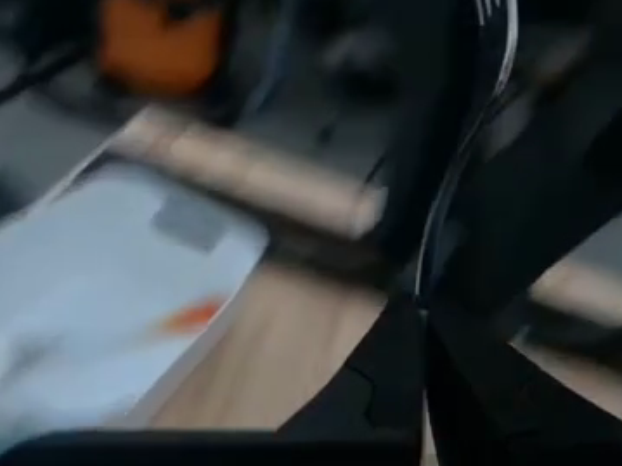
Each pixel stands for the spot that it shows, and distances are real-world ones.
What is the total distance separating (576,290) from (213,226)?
1.441ft

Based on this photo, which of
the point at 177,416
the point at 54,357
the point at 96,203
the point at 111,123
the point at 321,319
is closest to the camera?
the point at 54,357

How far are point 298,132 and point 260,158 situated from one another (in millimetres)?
1922

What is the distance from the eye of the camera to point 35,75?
2.365 metres

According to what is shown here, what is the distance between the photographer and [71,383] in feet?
1.016

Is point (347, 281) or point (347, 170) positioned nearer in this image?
point (347, 281)

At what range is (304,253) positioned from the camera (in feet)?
1.767

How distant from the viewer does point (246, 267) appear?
0.431 meters

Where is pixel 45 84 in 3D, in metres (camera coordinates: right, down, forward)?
(-1.033, -0.588, 2.332)

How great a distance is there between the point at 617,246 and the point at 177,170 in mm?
2463

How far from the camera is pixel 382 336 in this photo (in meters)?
0.085

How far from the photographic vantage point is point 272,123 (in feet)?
8.399

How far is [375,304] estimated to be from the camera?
1.738 ft

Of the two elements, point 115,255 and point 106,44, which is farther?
point 106,44

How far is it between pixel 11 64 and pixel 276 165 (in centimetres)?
215.6

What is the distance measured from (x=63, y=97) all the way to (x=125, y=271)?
7.001 feet

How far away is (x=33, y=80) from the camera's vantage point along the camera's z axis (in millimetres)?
2338

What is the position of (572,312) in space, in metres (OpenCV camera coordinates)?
(0.280, 0.085, 0.571)

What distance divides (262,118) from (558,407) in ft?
8.492

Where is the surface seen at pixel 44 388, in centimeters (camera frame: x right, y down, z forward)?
(-13.5, 8.0, 30.5)

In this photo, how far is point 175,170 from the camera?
60.1cm

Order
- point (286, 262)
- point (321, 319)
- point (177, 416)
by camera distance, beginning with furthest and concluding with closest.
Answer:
1. point (286, 262)
2. point (321, 319)
3. point (177, 416)

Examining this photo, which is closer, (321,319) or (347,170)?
(321,319)
